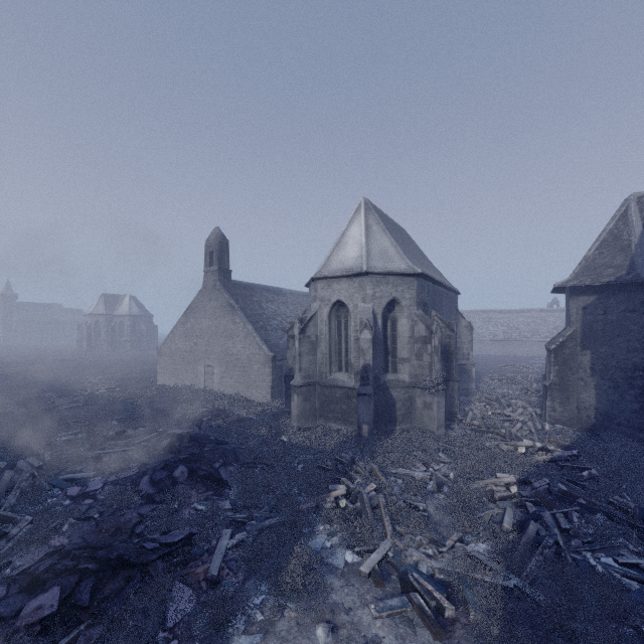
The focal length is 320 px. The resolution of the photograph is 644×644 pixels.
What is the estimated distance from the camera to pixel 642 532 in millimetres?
7477

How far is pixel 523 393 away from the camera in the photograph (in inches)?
964

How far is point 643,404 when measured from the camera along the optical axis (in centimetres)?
1350

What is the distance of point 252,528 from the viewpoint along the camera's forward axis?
7758 millimetres

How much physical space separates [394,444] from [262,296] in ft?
62.7

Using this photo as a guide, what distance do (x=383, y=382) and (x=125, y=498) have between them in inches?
414

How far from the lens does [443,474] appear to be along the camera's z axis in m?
10.7

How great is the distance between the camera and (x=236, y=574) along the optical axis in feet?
21.5

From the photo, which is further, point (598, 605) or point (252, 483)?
point (252, 483)

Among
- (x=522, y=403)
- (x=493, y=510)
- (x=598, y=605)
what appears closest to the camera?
(x=598, y=605)

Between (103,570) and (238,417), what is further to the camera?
(238,417)

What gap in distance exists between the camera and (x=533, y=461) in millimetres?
11555

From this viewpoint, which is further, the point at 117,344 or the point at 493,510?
the point at 117,344

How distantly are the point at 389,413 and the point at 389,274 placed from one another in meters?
6.44

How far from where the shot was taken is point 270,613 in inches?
218

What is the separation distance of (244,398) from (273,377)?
2.66 m

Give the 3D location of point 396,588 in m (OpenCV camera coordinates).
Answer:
(1.46, 5.17, 6.25)

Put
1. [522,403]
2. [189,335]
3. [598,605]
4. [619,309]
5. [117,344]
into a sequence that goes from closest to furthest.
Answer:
[598,605] < [619,309] < [522,403] < [189,335] < [117,344]

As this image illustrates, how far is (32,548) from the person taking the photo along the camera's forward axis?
6.99 m

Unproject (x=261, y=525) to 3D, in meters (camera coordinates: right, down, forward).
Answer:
(-1.49, 4.98, 7.87)

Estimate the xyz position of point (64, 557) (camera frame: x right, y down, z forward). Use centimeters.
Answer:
(-490, 449, 613)

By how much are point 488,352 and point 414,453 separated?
57667 millimetres

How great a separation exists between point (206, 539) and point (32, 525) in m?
4.13
